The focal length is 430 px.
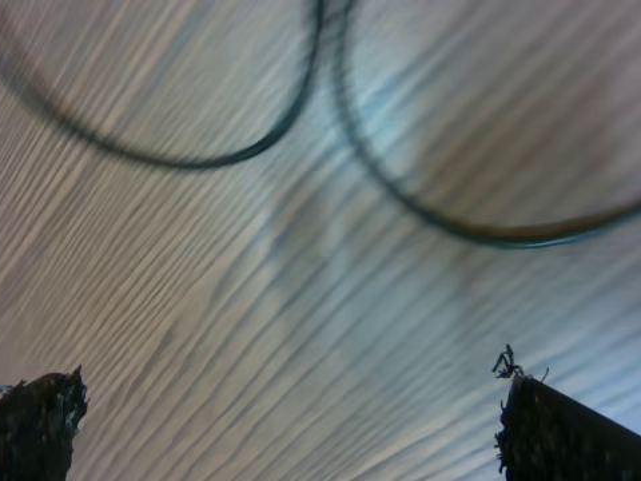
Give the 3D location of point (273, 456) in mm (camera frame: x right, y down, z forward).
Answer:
(-26, 116, 231)

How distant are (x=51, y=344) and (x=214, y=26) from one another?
20.4cm

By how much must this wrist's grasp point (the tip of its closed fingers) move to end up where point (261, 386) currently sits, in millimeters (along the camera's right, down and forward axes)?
(-25, 41, 127)

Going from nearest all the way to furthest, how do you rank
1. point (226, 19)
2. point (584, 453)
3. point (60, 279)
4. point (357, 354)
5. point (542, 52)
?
point (584, 453), point (542, 52), point (226, 19), point (357, 354), point (60, 279)

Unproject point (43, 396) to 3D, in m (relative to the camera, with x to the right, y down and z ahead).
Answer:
(-0.052, 0.029, 0.078)

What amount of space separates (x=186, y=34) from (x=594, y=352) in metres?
0.22

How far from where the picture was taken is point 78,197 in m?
0.22

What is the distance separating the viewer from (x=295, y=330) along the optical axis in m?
0.21

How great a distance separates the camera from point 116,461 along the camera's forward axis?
0.26 metres

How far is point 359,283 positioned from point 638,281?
0.11 m

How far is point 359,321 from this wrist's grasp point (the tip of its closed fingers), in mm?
110

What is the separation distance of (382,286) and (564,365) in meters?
0.08

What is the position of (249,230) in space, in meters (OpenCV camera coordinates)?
(-0.034, -0.005, 0.204)

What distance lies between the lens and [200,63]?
0.19m

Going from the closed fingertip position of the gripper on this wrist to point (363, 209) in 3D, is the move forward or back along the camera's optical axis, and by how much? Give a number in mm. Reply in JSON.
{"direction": "forward", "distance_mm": 95}

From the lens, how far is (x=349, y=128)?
183mm

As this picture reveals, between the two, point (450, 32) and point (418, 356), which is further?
point (418, 356)

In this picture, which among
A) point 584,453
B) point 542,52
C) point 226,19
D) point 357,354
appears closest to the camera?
point 584,453

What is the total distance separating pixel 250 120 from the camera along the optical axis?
0.19 metres

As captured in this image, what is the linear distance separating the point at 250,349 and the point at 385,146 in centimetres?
11.9

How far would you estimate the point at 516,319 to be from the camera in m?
0.19

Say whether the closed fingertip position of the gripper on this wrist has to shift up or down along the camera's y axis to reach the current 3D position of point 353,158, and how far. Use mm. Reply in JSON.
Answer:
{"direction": "up", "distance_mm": 69}

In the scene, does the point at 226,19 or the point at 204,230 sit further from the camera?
the point at 204,230

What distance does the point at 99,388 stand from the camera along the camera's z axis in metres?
0.25

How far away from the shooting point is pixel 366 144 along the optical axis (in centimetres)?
18.3

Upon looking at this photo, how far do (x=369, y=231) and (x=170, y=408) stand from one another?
152 millimetres

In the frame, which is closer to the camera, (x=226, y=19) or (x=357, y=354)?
(x=226, y=19)
